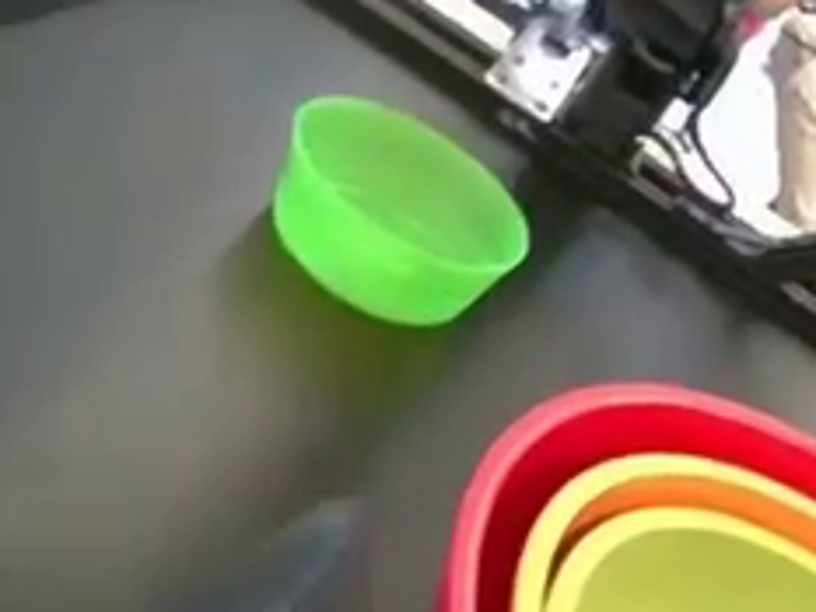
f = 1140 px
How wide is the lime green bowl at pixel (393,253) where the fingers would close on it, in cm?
Approximately 10.1 centimeters.
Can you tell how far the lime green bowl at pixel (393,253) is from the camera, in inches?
18.8 inches from the camera.
